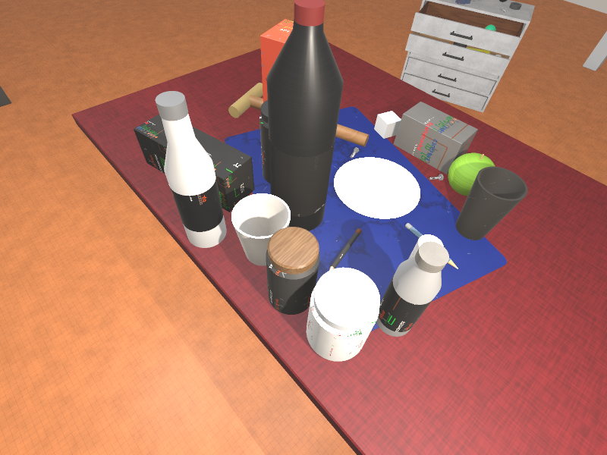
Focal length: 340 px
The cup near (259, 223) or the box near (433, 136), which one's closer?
The cup
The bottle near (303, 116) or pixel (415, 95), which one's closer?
The bottle near (303, 116)
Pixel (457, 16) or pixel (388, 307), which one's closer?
Pixel (388, 307)
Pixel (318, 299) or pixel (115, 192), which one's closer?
Pixel (318, 299)
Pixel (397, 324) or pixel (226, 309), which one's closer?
Pixel (397, 324)
